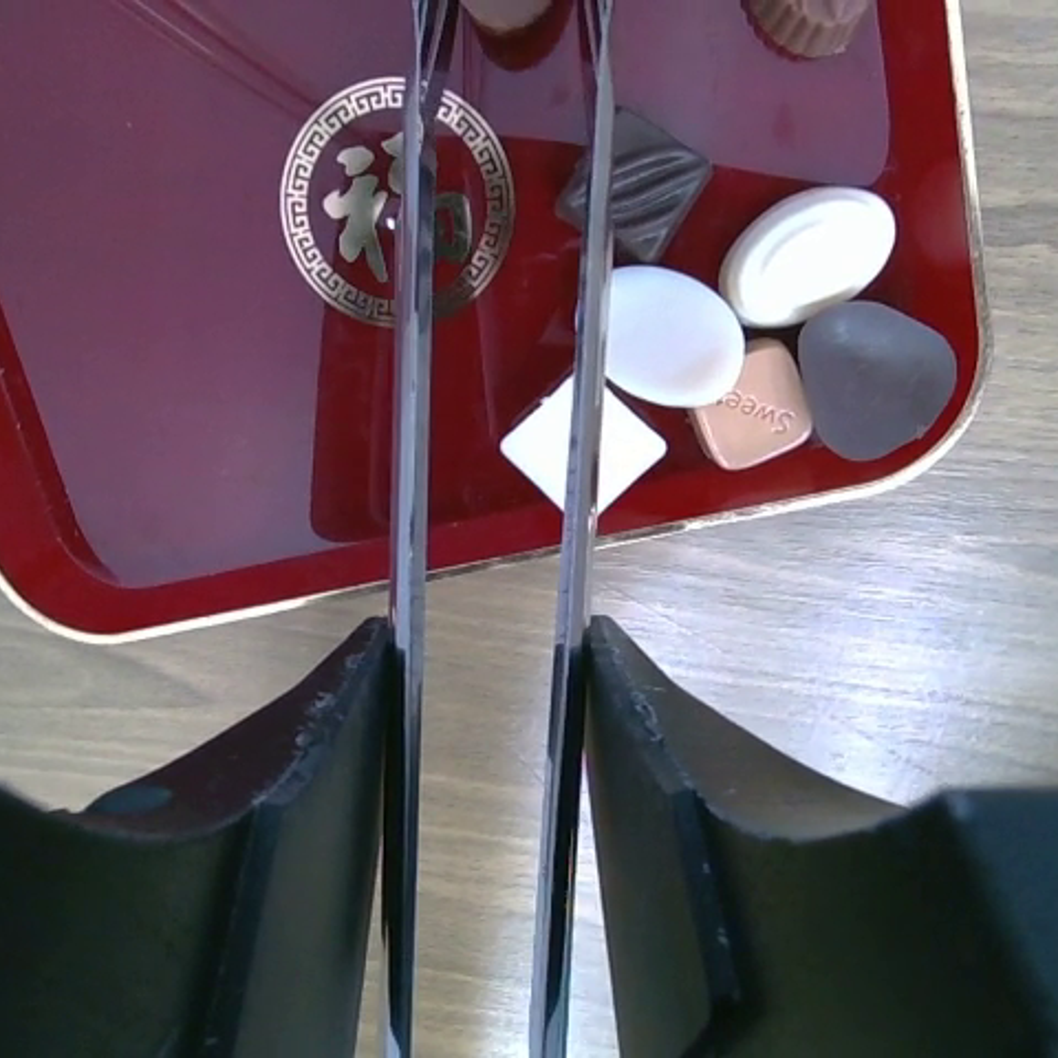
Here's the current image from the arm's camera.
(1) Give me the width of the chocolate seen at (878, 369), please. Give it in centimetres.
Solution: My estimate is 3.1 cm.
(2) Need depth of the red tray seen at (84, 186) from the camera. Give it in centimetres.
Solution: Around 20.8 cm.
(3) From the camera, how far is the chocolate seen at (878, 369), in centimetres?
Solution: It's roughly 18.2 cm from the lens.
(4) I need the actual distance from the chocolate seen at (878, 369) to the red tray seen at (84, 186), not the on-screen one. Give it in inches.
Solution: I'd say 7.5 in.
